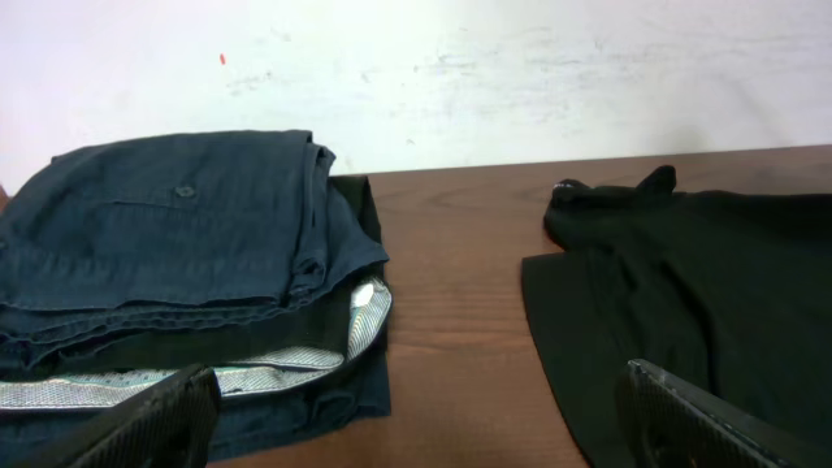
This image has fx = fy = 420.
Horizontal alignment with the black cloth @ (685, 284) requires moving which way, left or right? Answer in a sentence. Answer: With respect to the fingers, the black cloth @ (685, 284) is located on the right.
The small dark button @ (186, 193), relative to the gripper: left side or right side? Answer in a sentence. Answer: Relative to the end effector, the small dark button @ (186, 193) falls on the left.
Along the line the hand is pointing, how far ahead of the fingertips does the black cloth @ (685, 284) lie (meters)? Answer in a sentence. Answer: The approach depth from the fingertips to the black cloth @ (685, 284) is about 0.235 meters.
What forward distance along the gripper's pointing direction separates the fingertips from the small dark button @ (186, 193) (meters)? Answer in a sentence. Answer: Along the gripper's pointing direction, the small dark button @ (186, 193) lies ahead of the fingertips by 0.230 meters.
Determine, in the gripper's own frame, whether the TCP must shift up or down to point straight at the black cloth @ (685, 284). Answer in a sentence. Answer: In the gripper's frame, the vertical direction toward the black cloth @ (685, 284) is down.
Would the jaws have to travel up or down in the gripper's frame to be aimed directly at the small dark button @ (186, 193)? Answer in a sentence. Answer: To aim directly at the small dark button @ (186, 193), the end effector must shift, in its own frame, down.
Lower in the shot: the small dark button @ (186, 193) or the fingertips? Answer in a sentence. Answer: In the shot, the fingertips appear lower than the small dark button @ (186, 193).
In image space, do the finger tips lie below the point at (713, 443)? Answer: No.
